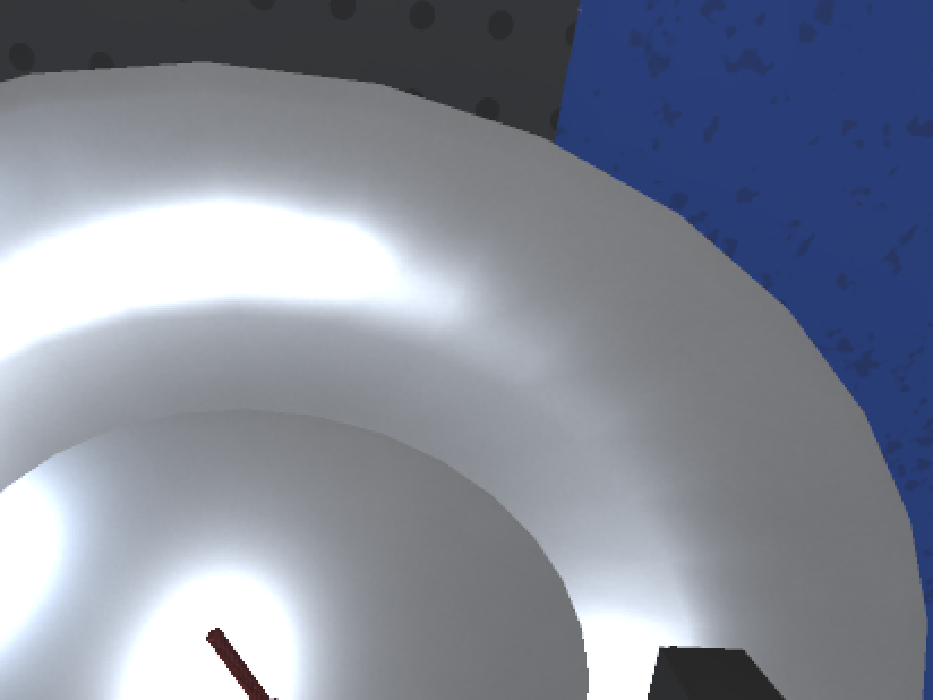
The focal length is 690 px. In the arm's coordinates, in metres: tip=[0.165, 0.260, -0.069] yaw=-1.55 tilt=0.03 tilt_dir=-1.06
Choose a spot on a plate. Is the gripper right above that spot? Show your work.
Plate: at (309, 472)
Going straight down, the gripper lands at: (294, 565)
Gap right in the image ≈ 0.002 m
Gap up in the image ≈ 0.017 m
Image right, in the arm's axes = (cos(yaw), sin(yaw)) = (cos(-1.55), sin(-1.55)) = (0.021, -1.000)
Image up, in the arm's axes = (-sin(yaw), cos(yaw)) = (1.000, 0.021)
Move = gap right × image right + gap up × image up = 0.002 × (0.021, -1.000) + 0.017 × (1.000, 0.021) = (0.017, -0.002) m
New position = tip + move = (0.165, 0.260) + (0.017, -0.002) = (0.182, 0.258) m
Distance to move = √(0.017² + (-0.002)²) = 0.017 m
Lined up (within 0.02 m)? 0.017 < 0.02, so yes
